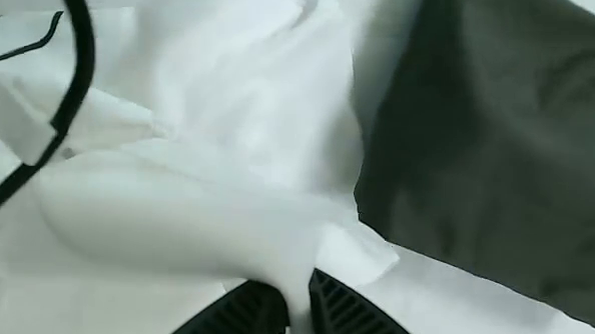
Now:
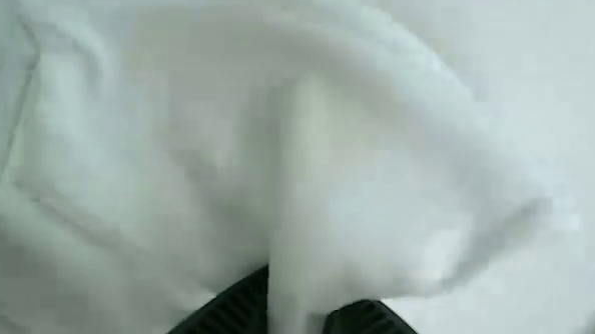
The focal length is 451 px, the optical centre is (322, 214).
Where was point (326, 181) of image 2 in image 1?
out of view
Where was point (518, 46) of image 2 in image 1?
out of view
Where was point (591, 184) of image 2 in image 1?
out of view
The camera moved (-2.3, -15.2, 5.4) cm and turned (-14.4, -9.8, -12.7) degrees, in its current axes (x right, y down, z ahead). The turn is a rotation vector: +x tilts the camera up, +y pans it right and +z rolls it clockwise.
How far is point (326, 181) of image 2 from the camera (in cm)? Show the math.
Same point in image 1: out of view, so can't triangulate
Estimated depth: about 12.9 cm
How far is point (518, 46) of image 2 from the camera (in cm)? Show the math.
Same point in image 1: out of view, so can't triangulate
Estimated depth: about 12.2 cm
